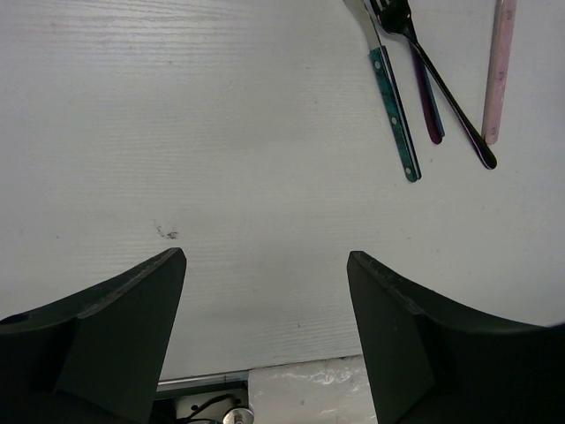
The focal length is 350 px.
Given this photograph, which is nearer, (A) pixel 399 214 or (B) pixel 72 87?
(B) pixel 72 87

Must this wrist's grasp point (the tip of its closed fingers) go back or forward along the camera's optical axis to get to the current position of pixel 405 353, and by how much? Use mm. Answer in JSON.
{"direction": "back", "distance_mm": 64}

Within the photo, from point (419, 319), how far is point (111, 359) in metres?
0.075

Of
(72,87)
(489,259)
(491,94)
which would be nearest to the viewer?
(72,87)

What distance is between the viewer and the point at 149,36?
0.784ft

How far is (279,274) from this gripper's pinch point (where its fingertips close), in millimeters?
159

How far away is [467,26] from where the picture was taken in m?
0.279

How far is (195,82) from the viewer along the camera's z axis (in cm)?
25.2

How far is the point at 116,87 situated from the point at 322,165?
16.6 centimetres

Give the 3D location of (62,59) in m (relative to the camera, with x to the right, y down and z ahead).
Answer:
(-0.148, -0.108, 0.233)

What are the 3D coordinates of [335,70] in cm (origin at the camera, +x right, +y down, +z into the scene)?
(4.5, -11.5, 26.9)

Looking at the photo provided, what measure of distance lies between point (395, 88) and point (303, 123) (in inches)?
3.15

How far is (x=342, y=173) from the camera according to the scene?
0.292 meters

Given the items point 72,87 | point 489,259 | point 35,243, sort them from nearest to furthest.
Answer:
point 72,87, point 35,243, point 489,259

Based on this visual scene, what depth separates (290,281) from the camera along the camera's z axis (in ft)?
1.012

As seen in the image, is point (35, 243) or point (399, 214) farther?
point (399, 214)

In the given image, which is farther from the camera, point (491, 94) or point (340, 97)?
point (491, 94)

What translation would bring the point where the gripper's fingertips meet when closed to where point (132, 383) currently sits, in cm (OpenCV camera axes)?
(-3.7, 3.1, -5.1)

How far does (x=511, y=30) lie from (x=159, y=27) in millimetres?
284

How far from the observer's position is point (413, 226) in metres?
0.318

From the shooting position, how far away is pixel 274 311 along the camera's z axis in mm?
313

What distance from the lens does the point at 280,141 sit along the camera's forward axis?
275 mm

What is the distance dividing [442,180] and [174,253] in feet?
0.858

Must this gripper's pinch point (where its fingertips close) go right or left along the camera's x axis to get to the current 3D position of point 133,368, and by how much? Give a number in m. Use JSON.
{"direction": "left", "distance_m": 0.037}

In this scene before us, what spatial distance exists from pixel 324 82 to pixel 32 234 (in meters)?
0.252

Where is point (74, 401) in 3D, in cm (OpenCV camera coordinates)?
(-4.3, 3.9, 7.2)

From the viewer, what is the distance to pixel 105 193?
260mm
